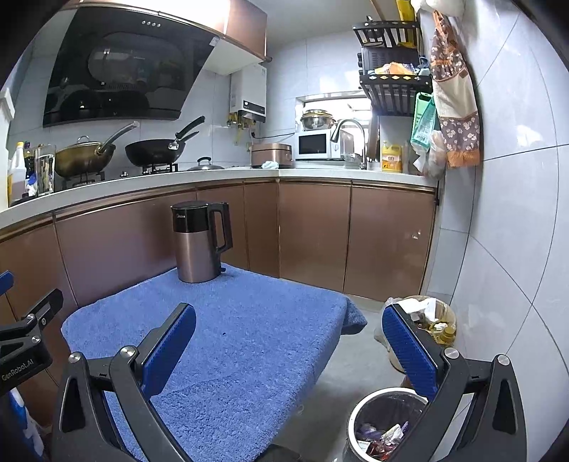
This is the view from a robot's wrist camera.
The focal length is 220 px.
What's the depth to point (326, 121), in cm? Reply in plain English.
Maybe 158.1 centimeters.
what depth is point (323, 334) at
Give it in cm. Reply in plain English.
Close to 42.1 centimeters.
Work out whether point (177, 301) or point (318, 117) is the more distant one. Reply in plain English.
Point (318, 117) is the more distant one.
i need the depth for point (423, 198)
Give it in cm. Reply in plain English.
The camera is 91.0 centimeters from point (423, 198).
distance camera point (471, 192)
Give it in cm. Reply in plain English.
Roughly 64.4 centimeters from the viewpoint.
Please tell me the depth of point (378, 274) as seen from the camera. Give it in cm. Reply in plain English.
That's 113.4 centimeters.
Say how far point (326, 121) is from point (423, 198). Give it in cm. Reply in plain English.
Just about 107.5 centimeters.
